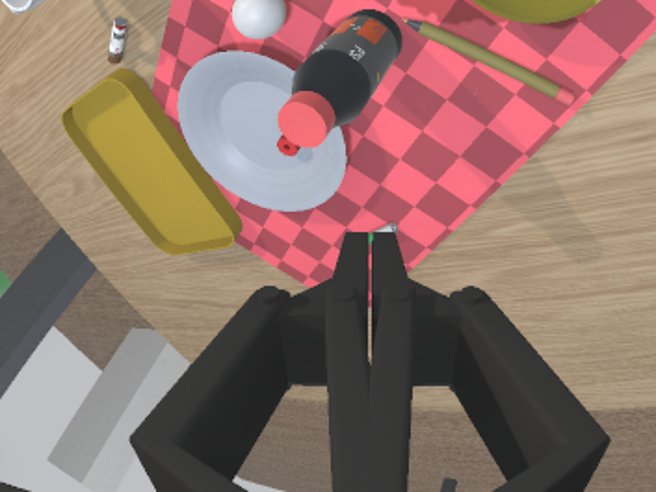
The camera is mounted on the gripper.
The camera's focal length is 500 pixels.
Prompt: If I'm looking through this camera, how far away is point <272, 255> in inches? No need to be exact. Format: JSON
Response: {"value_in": 23}

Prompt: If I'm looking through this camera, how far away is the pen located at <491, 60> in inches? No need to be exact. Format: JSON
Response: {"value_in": 12}

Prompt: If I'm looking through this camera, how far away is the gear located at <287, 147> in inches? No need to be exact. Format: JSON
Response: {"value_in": 17}

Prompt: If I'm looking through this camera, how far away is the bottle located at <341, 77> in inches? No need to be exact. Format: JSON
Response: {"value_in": 11}

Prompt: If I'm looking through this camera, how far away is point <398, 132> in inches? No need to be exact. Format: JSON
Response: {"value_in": 16}

